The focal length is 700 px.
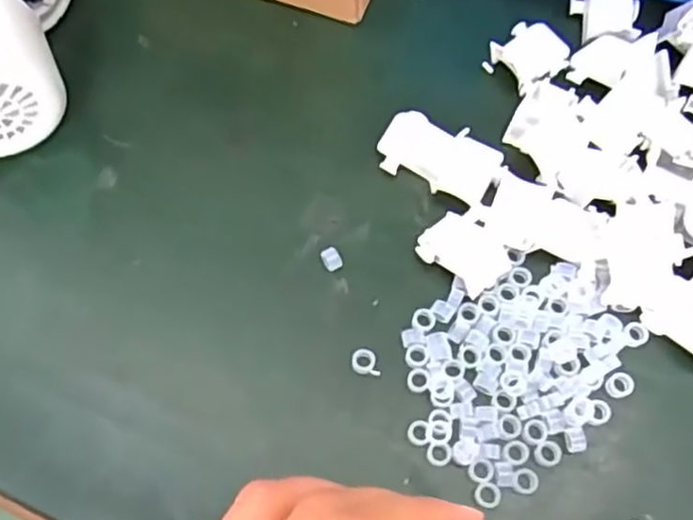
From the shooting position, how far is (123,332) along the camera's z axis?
0.28 m

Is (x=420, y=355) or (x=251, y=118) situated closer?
(x=420, y=355)

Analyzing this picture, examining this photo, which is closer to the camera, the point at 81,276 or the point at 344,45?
the point at 81,276

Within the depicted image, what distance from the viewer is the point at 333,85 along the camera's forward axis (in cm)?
31.8

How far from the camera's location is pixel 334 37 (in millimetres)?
327

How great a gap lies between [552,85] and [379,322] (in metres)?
0.13

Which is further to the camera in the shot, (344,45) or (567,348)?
(344,45)

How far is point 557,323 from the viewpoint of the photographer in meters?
0.27

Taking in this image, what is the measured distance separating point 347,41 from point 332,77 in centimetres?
2.2

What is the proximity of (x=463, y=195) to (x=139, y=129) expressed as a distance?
148mm

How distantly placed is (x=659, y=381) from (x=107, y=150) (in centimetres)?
24.7

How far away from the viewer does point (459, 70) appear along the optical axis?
1.052 feet

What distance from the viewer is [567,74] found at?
0.31 meters

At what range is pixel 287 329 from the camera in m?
0.28

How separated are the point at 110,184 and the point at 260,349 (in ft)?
0.34

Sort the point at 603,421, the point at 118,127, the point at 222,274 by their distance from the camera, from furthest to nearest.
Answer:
the point at 118,127, the point at 222,274, the point at 603,421

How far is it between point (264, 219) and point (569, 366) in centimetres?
13.5

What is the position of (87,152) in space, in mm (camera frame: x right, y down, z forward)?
(-116, -48, 309)

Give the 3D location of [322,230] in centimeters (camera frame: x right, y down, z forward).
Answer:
(-1.0, -1.2, 29.0)

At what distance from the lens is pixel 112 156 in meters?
0.31

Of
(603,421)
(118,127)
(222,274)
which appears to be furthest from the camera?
(118,127)

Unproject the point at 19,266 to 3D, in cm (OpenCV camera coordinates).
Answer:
(-13.7, 0.3, 28.7)

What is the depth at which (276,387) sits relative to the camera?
26.6cm
